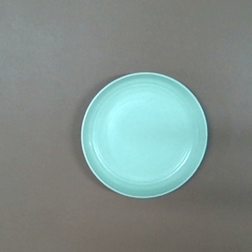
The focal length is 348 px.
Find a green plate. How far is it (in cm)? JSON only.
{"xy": [143, 135], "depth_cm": 56.7}
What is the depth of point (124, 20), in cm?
52.9
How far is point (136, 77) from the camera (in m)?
0.53
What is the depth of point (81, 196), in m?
0.60
